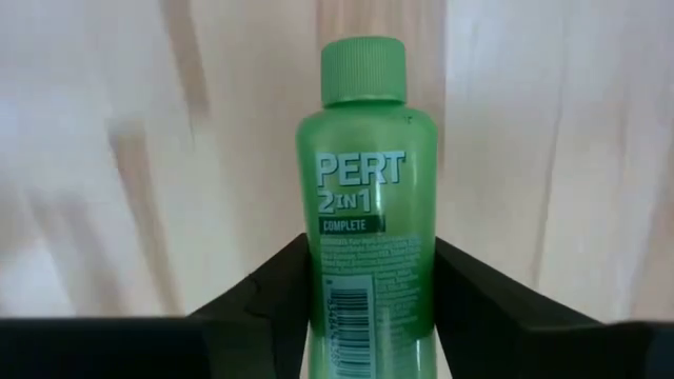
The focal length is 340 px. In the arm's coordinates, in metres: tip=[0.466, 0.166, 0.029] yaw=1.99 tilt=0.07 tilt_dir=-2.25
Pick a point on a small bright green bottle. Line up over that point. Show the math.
Small bright green bottle: at (367, 200)
Where the gripper would land: (370, 249)
Offset right in the image ≈ -0.003 m
Offset up in the image ≈ 0.024 m
Image right, in the arm's axes = (cos(yaw), sin(yaw)) = (cos(1.99), sin(1.99)) = (-0.407, 0.913)
Image up, in the arm's axes = (-sin(yaw), cos(yaw)) = (-0.913, -0.407)
Move = offset right * image right + offset up * image up = -0.003 * (-0.407, 0.913) + 0.024 * (-0.913, -0.407) = (-0.021, -0.013) m
New position = tip + move = (0.466, 0.166) + (-0.021, -0.013) = (0.445, 0.153) m
Length of the move = sqrt((-0.021)^2 + (-0.013)^2) = 0.025 m
Already lined up (within 0.02 m)? 0.025 >= 0.02, so no
